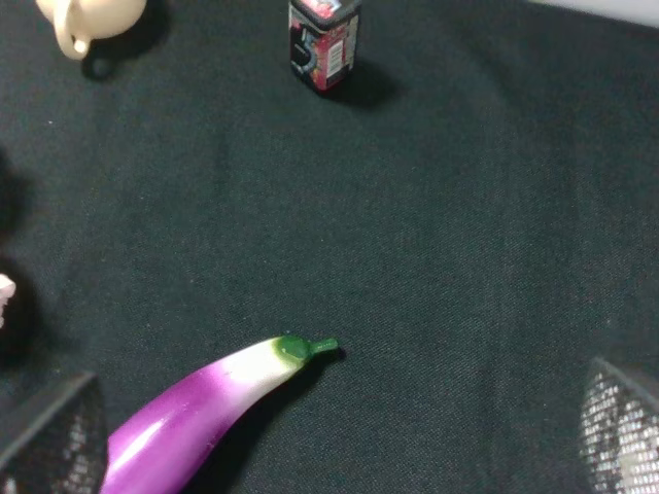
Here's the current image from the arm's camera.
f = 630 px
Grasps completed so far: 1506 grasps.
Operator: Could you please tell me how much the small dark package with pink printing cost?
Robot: I'm sorry, but I can't tell its price from the photo.
Operator: How far off is the spot at 307,55 from the glossy purple eggplant located at 185,416 (inches)? No need to be exact.
Robot: The distance is about 11 in.
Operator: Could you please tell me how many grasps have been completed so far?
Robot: 1506 grasps.
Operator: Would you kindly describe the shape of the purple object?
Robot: It is long and gently curved, narrowing towards its green stem.
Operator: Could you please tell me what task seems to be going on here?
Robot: Possibly picking up tabletop objects.
Operator: How far into the scene is the glossy purple eggplant located at 185,416, counting from the camera (inches)? No need to be exact.
Robot: 14 in or so.
